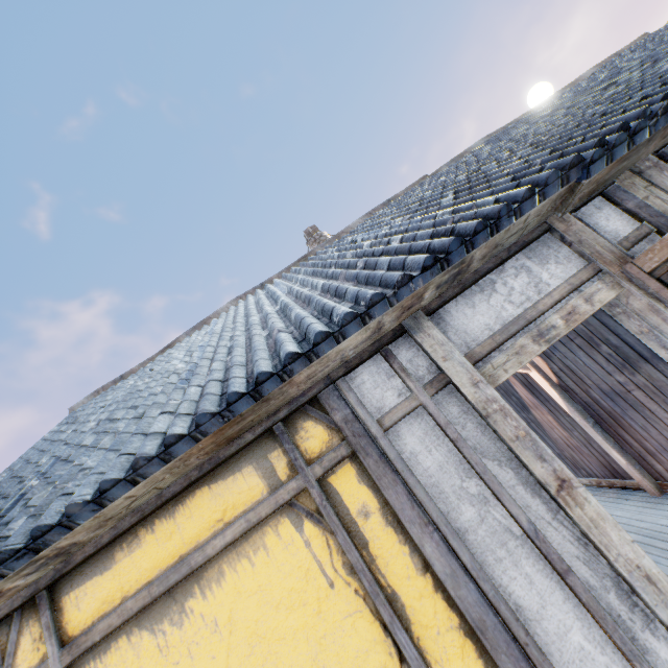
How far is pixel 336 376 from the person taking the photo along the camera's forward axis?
2.34 m

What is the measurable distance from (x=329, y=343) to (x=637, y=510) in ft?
16.7

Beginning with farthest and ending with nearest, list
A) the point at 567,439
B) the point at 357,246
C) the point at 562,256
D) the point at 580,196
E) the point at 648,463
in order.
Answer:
1. the point at 567,439
2. the point at 648,463
3. the point at 357,246
4. the point at 562,256
5. the point at 580,196

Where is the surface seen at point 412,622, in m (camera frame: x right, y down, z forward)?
(0.43, 1.57, 1.82)

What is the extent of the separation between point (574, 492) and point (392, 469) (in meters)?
1.01

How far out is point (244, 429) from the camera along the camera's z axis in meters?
2.10

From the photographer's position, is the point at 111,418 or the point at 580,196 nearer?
the point at 580,196

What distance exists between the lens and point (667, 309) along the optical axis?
2174 mm

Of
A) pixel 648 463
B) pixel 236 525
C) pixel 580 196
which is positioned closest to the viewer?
pixel 236 525

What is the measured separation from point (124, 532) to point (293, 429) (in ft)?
4.17

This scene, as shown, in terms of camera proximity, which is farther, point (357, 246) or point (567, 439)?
point (567, 439)

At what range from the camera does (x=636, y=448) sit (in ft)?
13.9

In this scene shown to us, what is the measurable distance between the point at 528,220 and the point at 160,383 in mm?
3422

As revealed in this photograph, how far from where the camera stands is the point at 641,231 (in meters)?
2.43

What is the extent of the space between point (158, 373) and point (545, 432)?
21.1 ft

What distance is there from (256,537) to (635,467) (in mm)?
4991

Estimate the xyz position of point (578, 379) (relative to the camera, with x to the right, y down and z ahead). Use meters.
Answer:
(3.21, 0.60, 4.39)

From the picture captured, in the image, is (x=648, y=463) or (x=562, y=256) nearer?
(x=562, y=256)

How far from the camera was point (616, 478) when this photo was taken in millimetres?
5000

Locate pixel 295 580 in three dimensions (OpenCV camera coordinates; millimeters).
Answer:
(-224, 1452, 1965)

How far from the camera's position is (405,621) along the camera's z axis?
1823mm

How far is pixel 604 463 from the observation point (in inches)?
198

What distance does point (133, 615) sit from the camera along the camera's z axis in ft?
6.53
